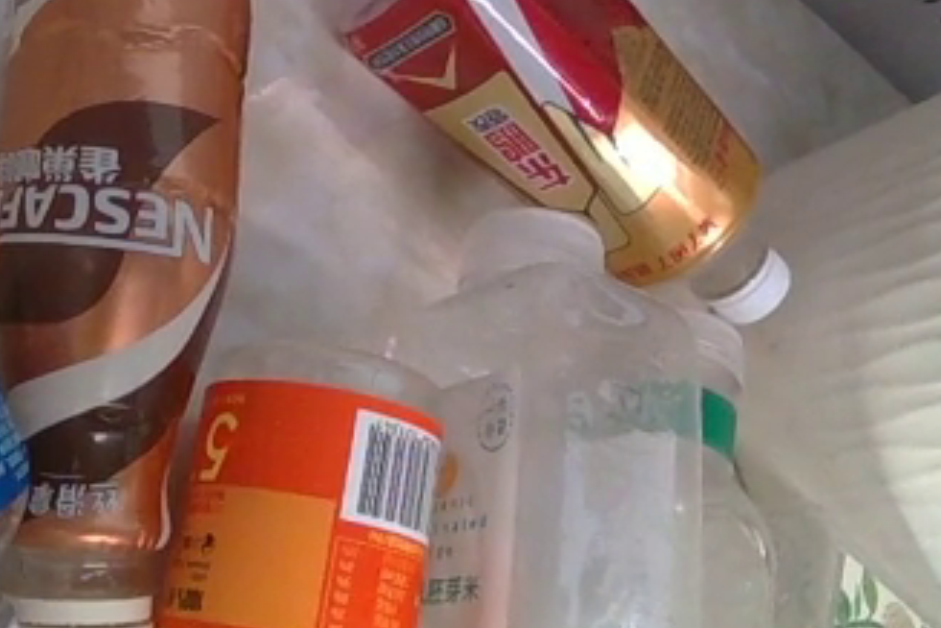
In pixel coordinates where y counts downward from the top row, which of the orange-labelled bottle seen at <297, 563> or the brown bottle seen at <113, 217> has the smaller y value? Answer: The brown bottle.
In standard image coordinates, where y grows downward, which of the orange-labelled bottle seen at <297, 563> or the brown bottle seen at <113, 217> has the smaller y value? Answer: The brown bottle.
If the gripper pulled the brown bottle seen at <113, 217> sideways toward itself, which way would the brown bottle seen at <113, 217> slide, right or left, from the camera's view? Answer: Right.
Using only one horizontal arrow key, which one, left or right, walks a crosshair from the orange-labelled bottle seen at <297, 563> onto the brown bottle seen at <113, 217>? Answer: Left.
